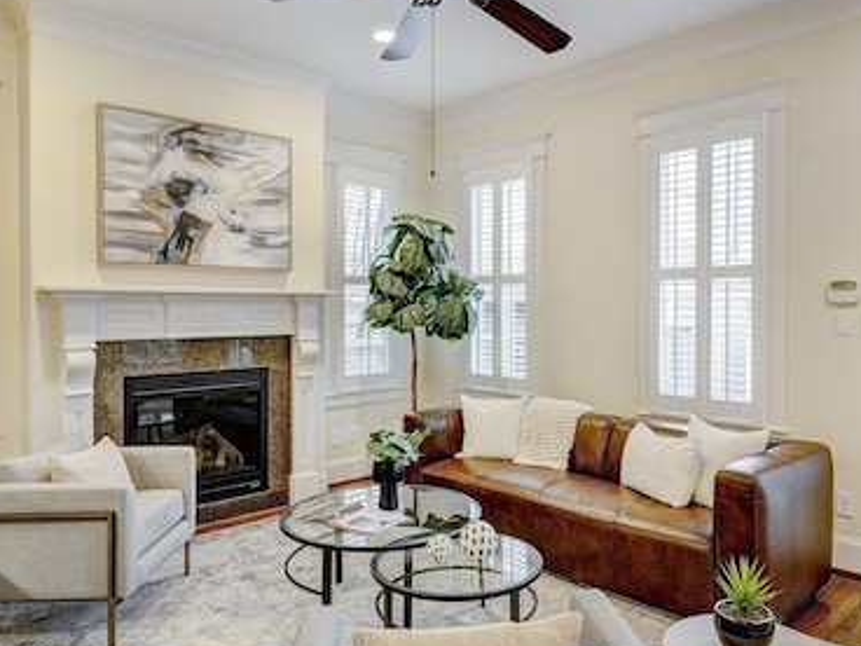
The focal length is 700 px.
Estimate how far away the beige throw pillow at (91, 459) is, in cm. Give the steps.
Opposite edges: (50, 465), (127, 465)
Physical span ≈ 35.1 cm
Span in pixels = 127 - 50 = 77 px
Distance = focal length * physical span / span in pixels = 700 * 35.1 / 77 = 319.1 cm
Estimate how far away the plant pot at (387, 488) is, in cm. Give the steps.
Opposite edges: (389, 459), (386, 511)
Physical span ≈ 26.0 cm
Span in pixels = sqrt((389 - 386)^2 + (511 - 459)^2) = 52 px
Distance = focal length * physical span / span in pixels = 700 * 26.0 / 52 = 350.0 cm
